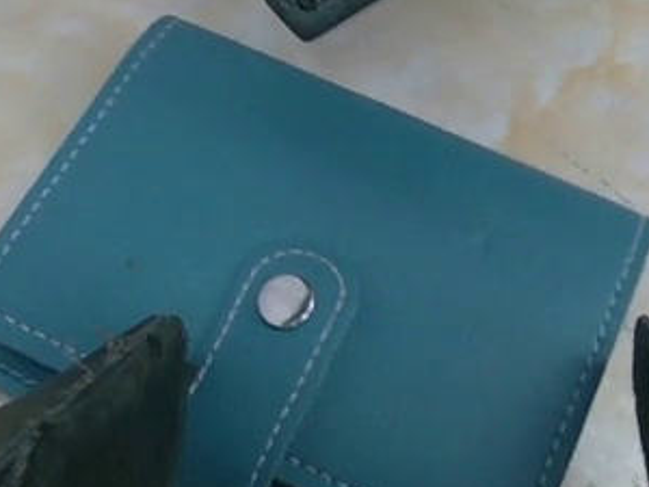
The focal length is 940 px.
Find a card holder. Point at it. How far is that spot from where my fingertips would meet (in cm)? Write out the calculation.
Where the fingertips would meet: pixel (404, 342), depth ≈ 14.9 cm
Card holder: pixel (392, 275), depth ≈ 16.2 cm
Forward = object depth − fingertip depth = 16.2 − 14.9 = 1.3 cm
Right of the fingertips ≈ -0.2 cm
Down from the fingertips ≈ -1.0 cm
Distance = √(forward² + right² + down²) = √(1.3² + (-0.2)² + (-1.0)²) = 1.7 cm
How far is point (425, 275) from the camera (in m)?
0.16
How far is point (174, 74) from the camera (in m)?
0.18
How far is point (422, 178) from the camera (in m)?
0.17
